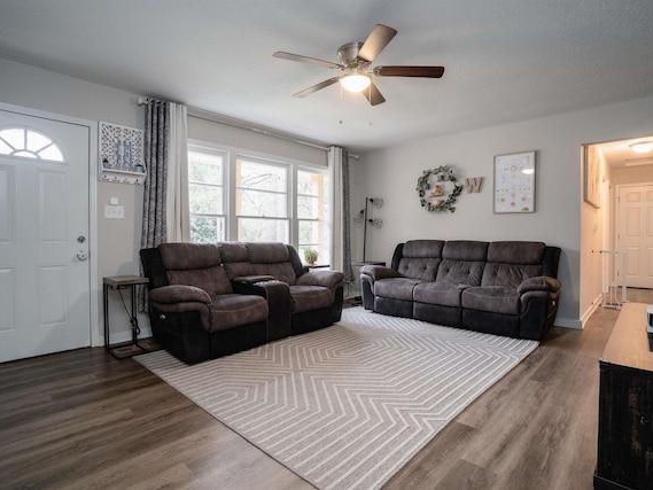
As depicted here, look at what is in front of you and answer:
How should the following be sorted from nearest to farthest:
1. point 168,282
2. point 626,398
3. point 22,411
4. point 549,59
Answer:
point 626,398
point 22,411
point 549,59
point 168,282

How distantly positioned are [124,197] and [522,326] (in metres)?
4.38

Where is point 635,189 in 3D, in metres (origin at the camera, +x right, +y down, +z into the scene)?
(6.23, -1.11, 6.92)

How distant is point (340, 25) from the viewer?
243cm

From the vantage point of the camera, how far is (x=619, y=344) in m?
1.54

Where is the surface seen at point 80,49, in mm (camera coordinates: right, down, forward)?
(-1971, -1567, 2763)

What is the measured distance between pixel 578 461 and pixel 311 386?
1.56 metres

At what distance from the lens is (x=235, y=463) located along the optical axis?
5.46 feet

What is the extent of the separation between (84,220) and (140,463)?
2.60 meters

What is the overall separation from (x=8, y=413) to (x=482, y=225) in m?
5.17

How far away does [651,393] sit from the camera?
1287 mm

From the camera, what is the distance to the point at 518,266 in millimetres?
4289

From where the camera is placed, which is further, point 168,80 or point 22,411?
point 168,80

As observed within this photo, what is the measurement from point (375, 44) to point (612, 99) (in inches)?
125

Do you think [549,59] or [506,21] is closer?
[506,21]

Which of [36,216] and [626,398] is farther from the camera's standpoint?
[36,216]

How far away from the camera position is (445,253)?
4946mm

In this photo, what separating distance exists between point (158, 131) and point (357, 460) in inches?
145

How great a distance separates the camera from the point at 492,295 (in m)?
3.80

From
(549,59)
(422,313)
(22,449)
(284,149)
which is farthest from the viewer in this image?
(284,149)

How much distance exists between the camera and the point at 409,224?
5.70 m

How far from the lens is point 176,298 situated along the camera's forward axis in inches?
112

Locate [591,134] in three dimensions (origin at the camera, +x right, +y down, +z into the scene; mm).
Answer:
(3113, -1294, 4029)
